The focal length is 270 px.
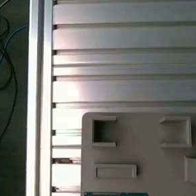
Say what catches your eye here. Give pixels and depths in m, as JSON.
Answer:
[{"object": "grey parts tray", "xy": [154, 153], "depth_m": 0.362}, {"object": "ribbed metal table", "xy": [174, 25], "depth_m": 0.399}]

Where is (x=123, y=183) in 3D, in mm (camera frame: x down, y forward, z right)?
(117, 358, 35)

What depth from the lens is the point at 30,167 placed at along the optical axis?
374mm

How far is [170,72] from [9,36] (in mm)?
1093

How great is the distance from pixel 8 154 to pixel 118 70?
97.9 cm

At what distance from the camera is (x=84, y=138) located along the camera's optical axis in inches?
14.67

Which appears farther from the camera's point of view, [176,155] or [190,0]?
[190,0]

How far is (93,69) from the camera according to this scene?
0.395 metres

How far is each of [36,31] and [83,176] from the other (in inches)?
8.86

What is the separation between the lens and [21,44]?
129.9 cm

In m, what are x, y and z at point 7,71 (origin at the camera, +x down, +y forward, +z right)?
(-0.125, 1.281, -0.435)

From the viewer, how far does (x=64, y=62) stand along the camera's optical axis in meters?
0.399

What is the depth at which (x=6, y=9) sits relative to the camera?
1.331 metres

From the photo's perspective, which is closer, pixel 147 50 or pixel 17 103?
pixel 147 50

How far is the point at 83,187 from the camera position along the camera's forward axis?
0.359m

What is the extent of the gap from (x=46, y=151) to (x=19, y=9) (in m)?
1.124

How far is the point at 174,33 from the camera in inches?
15.61

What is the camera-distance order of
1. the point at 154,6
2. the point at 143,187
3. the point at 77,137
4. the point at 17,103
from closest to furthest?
the point at 143,187
the point at 77,137
the point at 154,6
the point at 17,103
